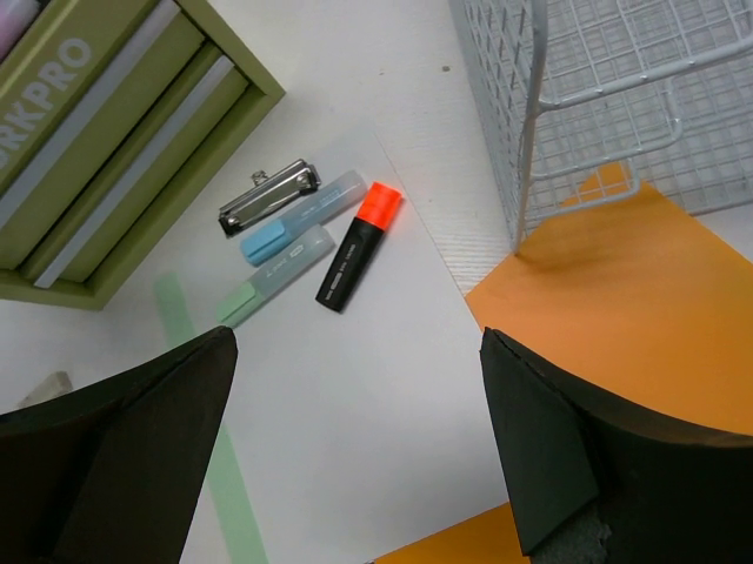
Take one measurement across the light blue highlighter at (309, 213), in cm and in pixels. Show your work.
Real size ~ 11.6 cm
Edges: (243, 256), (362, 180)
Size in pixels = sqrt((362 - 243)**2 + (256 - 180)**2) = 141 px
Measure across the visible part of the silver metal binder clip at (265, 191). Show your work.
Real size ~ 9.6 cm
Edges: (219, 218), (312, 166)
Size in pixels = sqrt((312 - 219)**2 + (218 - 166)**2) = 107 px
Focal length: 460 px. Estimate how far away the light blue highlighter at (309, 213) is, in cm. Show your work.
Distance from the camera = focal length * real size / size in pixels = 460 * 11.6 / 141 = 37.8 cm
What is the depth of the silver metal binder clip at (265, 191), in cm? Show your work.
Distance from the camera = focal length * real size / size in pixels = 460 * 9.6 / 107 = 41.3 cm
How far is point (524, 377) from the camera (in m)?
0.109
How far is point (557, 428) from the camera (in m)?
0.089
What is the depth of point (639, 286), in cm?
30.7
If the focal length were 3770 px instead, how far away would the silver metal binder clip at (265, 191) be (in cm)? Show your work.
Distance from the camera = focal length * real size / size in pixels = 3770 * 9.6 / 107 = 338.2 cm
